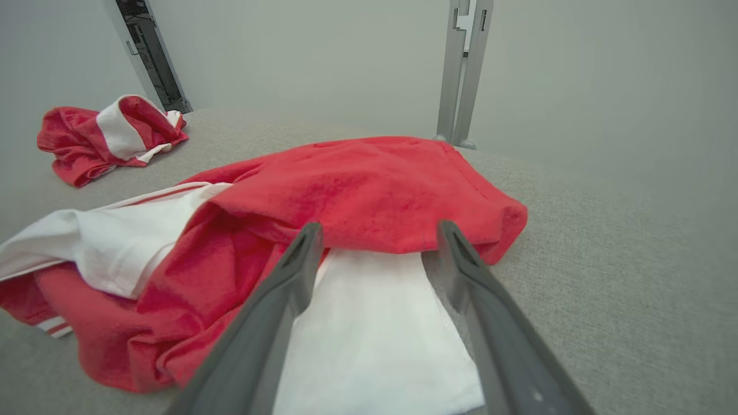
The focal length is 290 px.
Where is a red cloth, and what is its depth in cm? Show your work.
Location: (377, 186)
Edge pixels: (70, 326), (473, 168)
Size in the image = sqrt((473 - 70)^2 + (326 - 168)^2) = 433 px
True size ≈ 29.4 cm
Depth = focal length * true size / size in the image = 290 * 29.4 / 433 = 19.7 cm
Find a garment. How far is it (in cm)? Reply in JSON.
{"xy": [95, 142], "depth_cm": 33.3}
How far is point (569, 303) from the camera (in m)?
0.185
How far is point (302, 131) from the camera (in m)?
0.427
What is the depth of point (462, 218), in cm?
19.0
